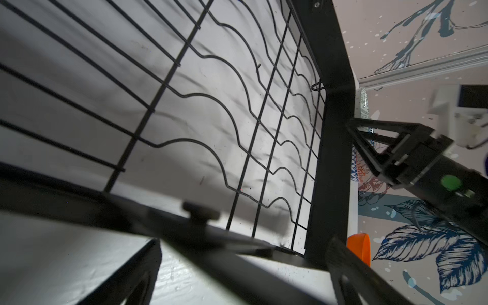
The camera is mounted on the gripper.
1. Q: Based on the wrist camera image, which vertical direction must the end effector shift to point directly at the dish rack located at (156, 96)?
up
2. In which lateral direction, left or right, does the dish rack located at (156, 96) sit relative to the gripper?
left
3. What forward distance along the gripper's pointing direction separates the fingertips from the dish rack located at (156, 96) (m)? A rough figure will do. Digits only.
0.07
